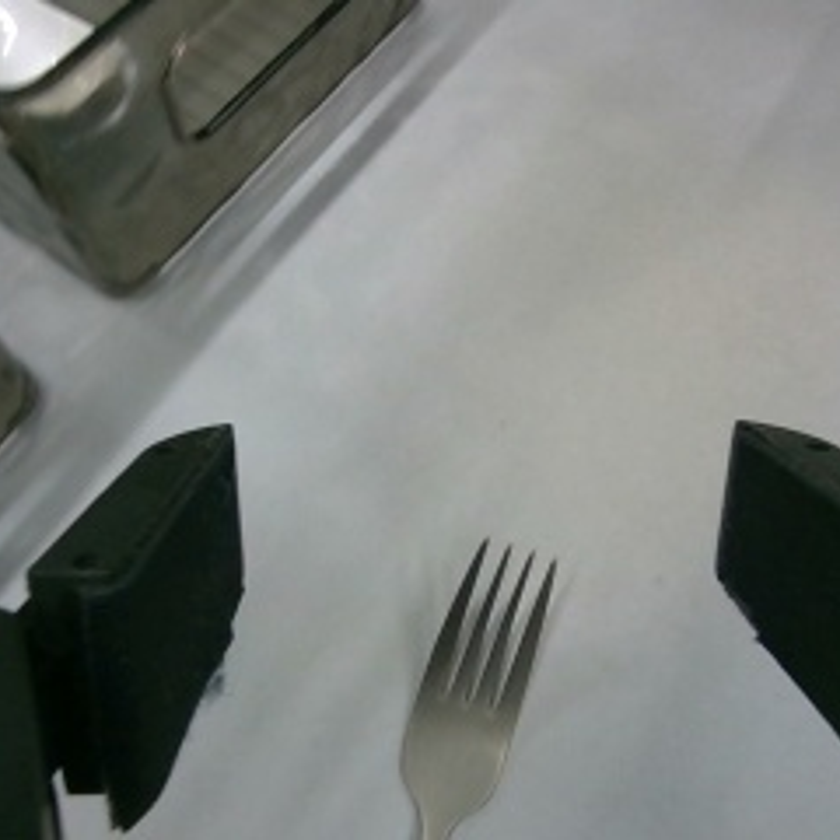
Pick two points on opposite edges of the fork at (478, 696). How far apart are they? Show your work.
True span ~ 2.4 cm
Edge pixels: (423, 679), (520, 709)
Apparent span = sqrt((520 - 423)**2 + (709 - 679)**2) = 102 px
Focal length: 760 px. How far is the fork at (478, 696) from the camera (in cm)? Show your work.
Distance = focal length * true span / apparent span = 760 * 2.4 / 102 = 17.9 cm
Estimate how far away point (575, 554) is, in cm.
19.4
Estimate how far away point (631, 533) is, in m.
0.197
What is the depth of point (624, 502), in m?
0.200
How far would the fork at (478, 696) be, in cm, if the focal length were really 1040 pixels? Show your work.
Distance = focal length * true span / apparent span = 1040 * 2.4 / 102 = 24.5 cm
